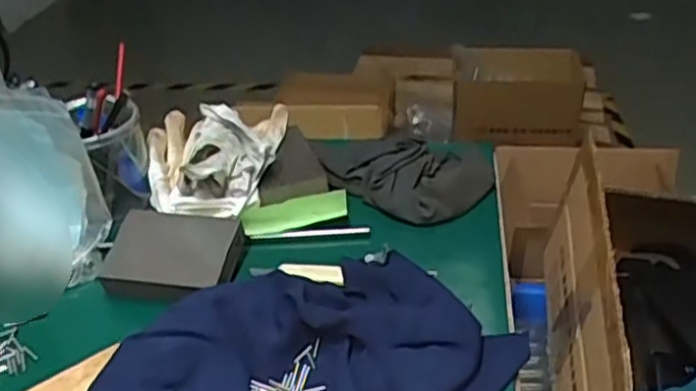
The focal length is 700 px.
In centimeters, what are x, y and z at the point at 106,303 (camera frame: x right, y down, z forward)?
(-19.0, 8.5, 54.9)

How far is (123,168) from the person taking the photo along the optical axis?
2.095ft

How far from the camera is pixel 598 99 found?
2.027 metres

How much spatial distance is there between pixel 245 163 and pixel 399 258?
165 mm

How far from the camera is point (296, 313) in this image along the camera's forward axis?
0.486 meters

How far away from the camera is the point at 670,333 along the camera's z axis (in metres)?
0.762

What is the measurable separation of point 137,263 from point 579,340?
418 millimetres

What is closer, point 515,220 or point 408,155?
point 408,155

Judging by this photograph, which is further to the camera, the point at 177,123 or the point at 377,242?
the point at 177,123

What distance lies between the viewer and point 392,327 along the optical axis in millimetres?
473

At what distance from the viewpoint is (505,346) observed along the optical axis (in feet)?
1.574

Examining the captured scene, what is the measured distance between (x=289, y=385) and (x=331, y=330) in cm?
4.6

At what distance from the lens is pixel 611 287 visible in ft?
1.963

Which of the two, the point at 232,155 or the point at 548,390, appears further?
the point at 548,390

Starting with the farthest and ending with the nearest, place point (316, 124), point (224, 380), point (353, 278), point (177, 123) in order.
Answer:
point (316, 124) > point (177, 123) > point (353, 278) > point (224, 380)

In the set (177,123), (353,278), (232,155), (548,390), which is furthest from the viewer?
(548,390)

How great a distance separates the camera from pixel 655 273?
0.823 m

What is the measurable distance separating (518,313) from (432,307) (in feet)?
1.208

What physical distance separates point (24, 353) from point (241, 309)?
0.166 metres

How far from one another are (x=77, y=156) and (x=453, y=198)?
12.82 inches

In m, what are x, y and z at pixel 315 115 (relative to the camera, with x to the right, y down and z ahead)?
(-0.054, -0.131, 1.140)

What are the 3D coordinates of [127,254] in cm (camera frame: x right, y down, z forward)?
(-17.2, 4.6, 54.4)

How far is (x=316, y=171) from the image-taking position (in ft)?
2.205
